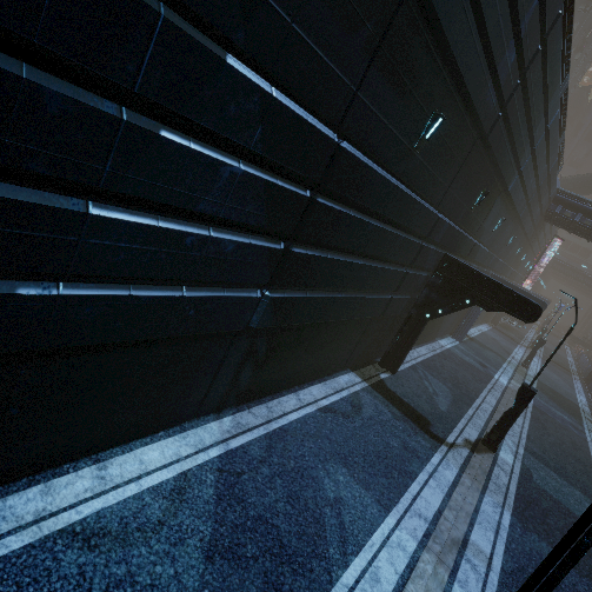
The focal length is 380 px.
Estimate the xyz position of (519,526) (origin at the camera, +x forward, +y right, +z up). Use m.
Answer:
(9.36, 5.65, -5.77)

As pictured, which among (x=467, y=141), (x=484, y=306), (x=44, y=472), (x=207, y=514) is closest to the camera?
(x=44, y=472)

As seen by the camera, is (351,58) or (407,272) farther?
(407,272)

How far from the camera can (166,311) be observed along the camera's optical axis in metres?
5.22

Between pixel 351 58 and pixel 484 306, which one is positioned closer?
pixel 351 58

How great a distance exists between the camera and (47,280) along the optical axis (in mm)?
4010

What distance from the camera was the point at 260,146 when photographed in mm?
4705

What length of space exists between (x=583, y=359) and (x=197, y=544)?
49.6 meters

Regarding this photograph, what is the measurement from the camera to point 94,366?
17.1 ft

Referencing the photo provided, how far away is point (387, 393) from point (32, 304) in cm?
1088

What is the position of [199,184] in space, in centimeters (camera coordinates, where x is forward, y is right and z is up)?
(442, -110, 131)

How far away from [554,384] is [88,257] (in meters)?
31.5

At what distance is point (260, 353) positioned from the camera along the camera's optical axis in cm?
809

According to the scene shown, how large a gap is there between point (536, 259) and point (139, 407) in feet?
140

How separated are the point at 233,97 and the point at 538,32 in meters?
9.17

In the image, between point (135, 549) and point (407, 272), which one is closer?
point (135, 549)

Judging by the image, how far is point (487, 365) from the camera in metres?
22.2

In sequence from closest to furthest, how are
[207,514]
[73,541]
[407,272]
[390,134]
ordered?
[73,541], [207,514], [390,134], [407,272]

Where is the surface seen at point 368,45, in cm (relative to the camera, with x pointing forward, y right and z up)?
(526, 108, 370)

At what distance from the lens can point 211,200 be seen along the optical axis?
15.3ft

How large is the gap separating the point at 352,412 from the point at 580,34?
265 ft

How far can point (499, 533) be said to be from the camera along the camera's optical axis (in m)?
8.78

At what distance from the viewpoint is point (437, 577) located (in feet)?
22.7
